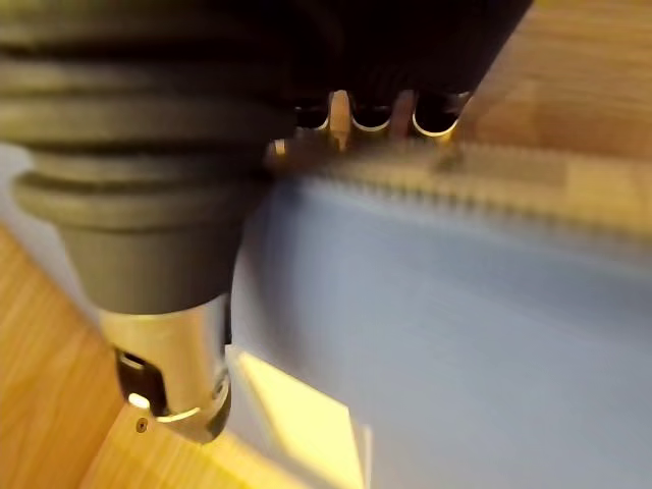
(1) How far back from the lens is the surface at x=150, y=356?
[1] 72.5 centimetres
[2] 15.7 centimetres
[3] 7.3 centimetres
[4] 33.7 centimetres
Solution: 3
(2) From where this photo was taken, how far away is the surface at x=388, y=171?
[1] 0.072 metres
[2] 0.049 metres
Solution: 1
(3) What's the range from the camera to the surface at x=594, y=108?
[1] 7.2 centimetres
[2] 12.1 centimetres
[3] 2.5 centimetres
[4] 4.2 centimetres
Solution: 2
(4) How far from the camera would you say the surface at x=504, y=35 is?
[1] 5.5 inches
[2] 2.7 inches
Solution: 2
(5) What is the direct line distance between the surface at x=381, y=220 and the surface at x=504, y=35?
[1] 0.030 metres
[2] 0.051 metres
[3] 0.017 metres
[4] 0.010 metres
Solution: 2
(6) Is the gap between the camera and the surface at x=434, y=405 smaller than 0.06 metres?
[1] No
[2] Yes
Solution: 1
